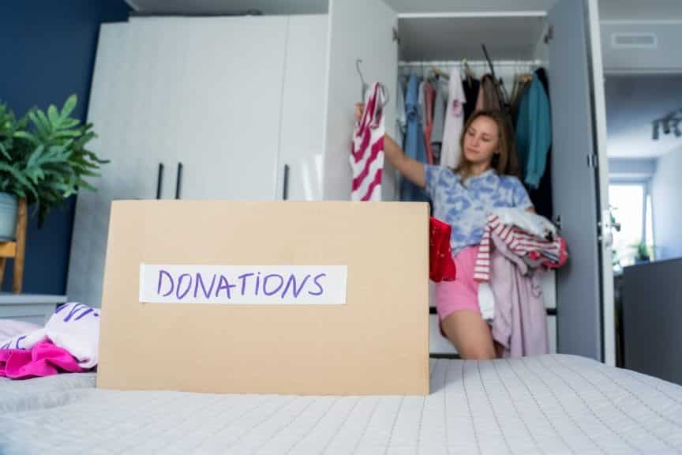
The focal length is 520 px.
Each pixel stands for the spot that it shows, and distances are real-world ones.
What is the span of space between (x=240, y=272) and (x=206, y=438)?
25 centimetres

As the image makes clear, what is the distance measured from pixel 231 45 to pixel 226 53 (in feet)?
0.16

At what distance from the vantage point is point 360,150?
2230 millimetres

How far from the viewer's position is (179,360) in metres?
0.67

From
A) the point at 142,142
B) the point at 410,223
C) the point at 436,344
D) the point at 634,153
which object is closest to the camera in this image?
the point at 410,223

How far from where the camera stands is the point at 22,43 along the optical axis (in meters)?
2.26

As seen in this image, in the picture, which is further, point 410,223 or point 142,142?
point 142,142

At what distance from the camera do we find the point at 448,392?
66 centimetres

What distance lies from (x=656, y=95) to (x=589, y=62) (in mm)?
2591

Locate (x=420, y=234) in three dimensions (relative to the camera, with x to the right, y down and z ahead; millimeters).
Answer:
(103, 9, 673)

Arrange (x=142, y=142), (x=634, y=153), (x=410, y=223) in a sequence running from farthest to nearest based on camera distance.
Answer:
1. (x=634, y=153)
2. (x=142, y=142)
3. (x=410, y=223)

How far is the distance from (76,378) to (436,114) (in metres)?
2.27

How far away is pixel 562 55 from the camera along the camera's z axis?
225 centimetres

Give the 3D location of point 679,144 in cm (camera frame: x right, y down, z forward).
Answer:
(370, -91, 568)

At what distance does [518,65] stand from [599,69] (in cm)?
83

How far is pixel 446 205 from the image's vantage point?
2164mm

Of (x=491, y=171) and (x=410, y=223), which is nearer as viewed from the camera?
(x=410, y=223)

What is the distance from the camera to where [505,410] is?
0.55 meters

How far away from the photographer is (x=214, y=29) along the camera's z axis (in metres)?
2.66

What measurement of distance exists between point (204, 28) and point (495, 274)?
188 centimetres

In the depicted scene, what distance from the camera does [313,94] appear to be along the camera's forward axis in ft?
8.46

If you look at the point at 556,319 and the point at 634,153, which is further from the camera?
the point at 634,153

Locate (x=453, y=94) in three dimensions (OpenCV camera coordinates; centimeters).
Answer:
(56, -67, 260)
